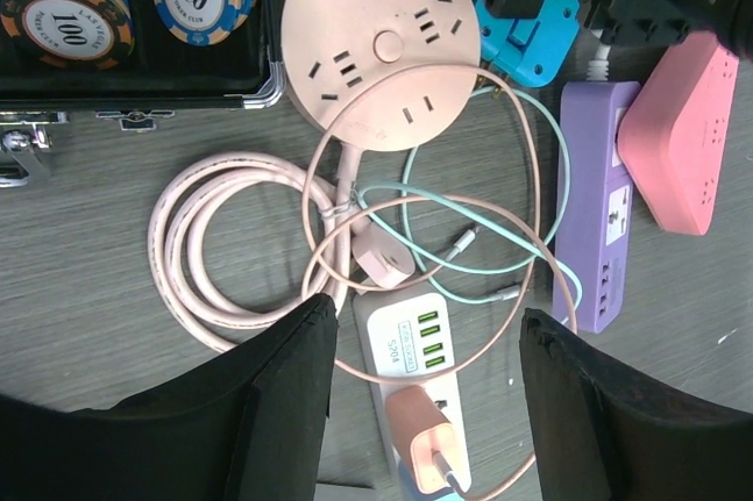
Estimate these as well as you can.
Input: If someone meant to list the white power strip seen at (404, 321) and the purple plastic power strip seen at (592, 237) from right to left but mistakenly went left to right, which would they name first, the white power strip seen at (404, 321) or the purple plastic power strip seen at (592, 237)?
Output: the white power strip
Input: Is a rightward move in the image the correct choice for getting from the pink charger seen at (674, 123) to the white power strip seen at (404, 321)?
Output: no
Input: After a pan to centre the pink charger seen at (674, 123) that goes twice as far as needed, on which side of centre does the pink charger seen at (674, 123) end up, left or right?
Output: left
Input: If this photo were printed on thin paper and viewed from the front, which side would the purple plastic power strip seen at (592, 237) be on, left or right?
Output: right
